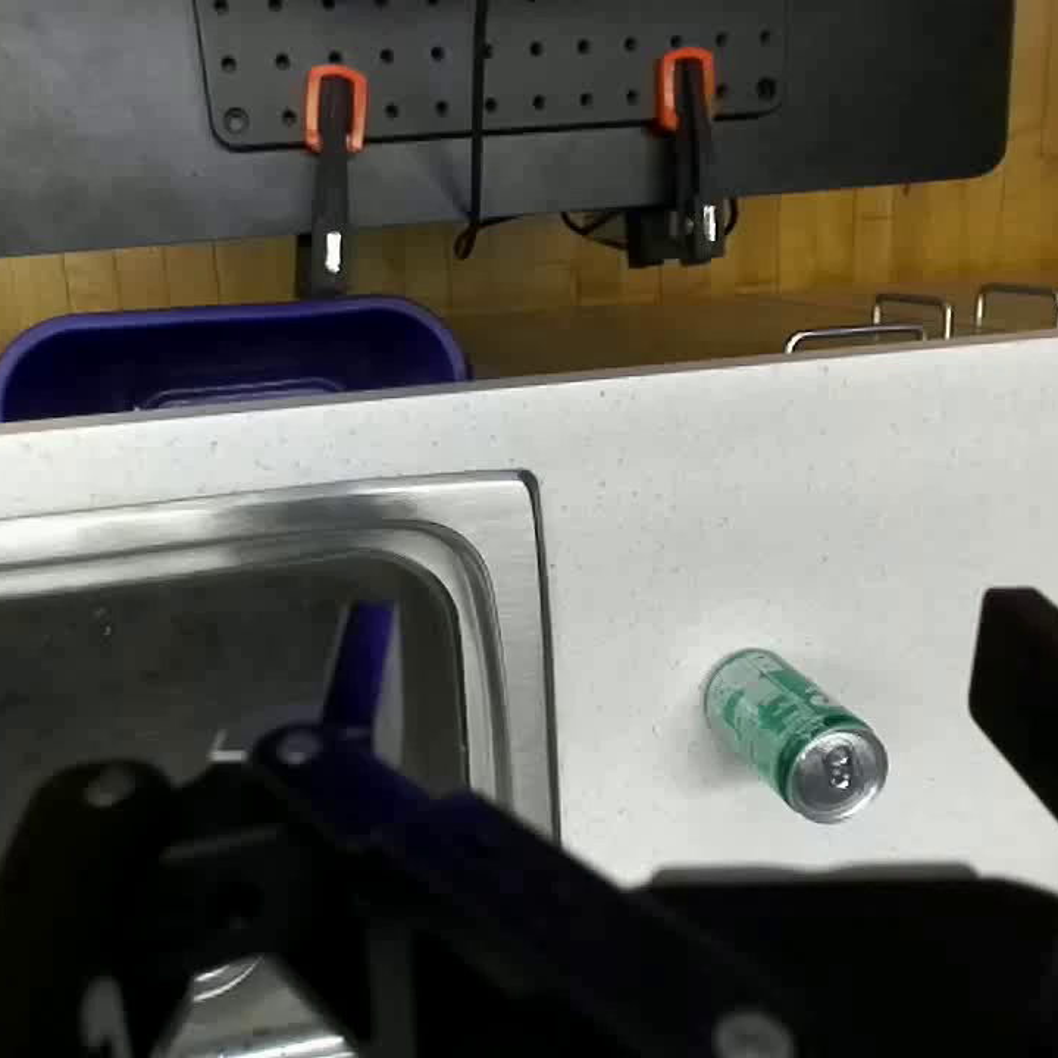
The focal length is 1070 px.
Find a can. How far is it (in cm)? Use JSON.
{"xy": [779, 722], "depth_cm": 55.1}
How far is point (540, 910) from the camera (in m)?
0.082
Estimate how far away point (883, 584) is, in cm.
63.2
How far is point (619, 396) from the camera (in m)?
0.566
